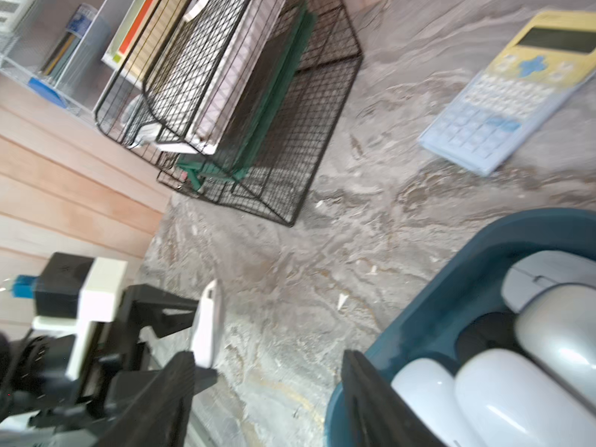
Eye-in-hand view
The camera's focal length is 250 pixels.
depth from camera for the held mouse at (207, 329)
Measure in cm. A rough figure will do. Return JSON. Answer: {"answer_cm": 20}
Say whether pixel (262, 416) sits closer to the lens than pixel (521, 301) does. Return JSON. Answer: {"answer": false}
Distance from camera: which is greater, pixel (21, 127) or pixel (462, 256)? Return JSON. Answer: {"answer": "pixel (21, 127)"}
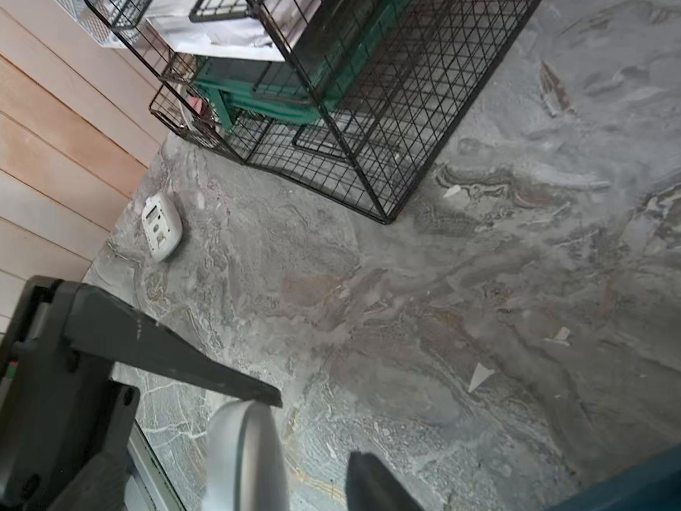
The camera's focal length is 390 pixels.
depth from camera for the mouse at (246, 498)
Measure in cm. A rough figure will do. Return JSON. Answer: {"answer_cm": 9}
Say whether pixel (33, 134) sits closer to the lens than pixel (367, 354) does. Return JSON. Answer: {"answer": false}
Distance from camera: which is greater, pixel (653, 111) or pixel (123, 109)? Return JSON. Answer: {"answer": "pixel (123, 109)"}
